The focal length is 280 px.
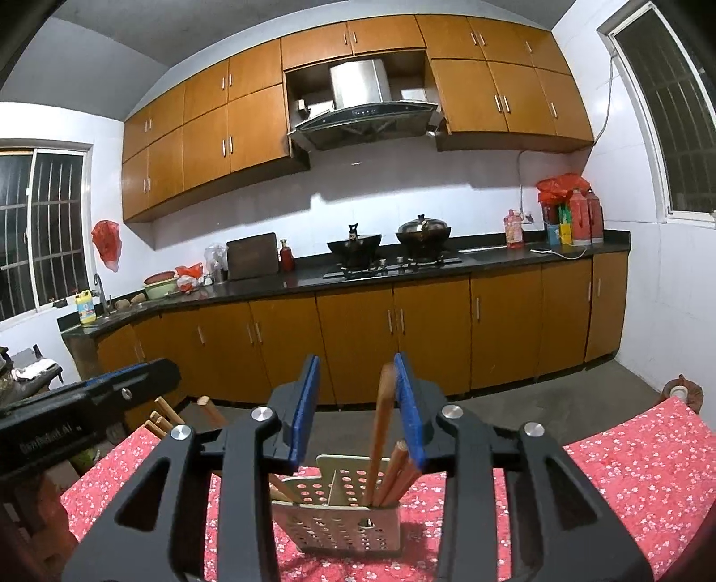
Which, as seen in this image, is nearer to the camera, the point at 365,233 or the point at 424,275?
the point at 424,275

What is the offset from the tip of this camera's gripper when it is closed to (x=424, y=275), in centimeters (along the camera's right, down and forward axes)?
(31.1, -11.1, 114.3)

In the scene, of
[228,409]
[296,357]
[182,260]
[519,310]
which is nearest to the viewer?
[519,310]

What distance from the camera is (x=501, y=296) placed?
124.4cm

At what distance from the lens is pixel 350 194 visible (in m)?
1.782

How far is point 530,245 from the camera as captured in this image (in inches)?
60.85

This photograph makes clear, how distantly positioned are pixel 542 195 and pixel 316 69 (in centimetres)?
173.5

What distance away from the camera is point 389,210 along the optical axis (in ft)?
5.813

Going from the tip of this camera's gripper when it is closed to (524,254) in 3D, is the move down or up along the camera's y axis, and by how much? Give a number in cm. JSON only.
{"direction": "up", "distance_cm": 23.1}

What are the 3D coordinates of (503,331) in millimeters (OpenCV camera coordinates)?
(752, 212, 1281)

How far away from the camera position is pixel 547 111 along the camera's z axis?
1.150m

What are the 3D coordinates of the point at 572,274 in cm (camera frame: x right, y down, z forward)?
(116.1, -9.0, 116.3)

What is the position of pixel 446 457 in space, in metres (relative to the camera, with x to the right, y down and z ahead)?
(0.025, 0.047, 0.064)

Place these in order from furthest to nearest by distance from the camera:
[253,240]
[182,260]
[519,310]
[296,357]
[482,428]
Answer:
[182,260], [253,240], [296,357], [519,310], [482,428]

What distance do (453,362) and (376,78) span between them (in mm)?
1699

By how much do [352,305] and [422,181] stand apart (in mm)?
991

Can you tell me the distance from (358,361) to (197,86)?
7.244 feet

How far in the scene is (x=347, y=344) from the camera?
1.386 metres

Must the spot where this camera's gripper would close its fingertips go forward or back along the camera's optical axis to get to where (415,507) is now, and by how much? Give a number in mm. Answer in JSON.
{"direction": "forward", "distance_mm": 152}

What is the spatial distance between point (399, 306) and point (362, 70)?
1.435 meters

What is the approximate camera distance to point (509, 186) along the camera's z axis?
1.628m

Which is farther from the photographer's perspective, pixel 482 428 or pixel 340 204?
pixel 340 204

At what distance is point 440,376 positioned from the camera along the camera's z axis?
1373mm

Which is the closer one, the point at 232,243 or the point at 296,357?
the point at 296,357

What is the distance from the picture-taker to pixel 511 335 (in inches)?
50.35

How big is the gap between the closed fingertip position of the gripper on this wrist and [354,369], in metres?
1.338

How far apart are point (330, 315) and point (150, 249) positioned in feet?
6.495
